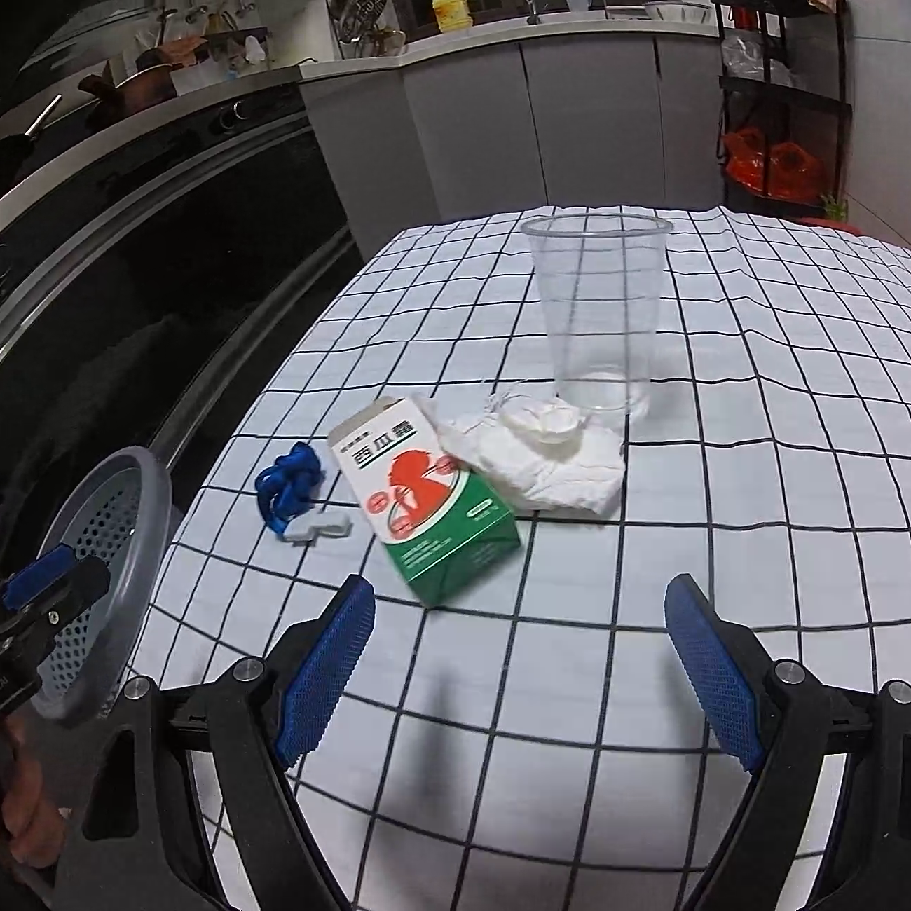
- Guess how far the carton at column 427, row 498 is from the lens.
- 17.8 centimeters.
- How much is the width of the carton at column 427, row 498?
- 4.9 centimeters.
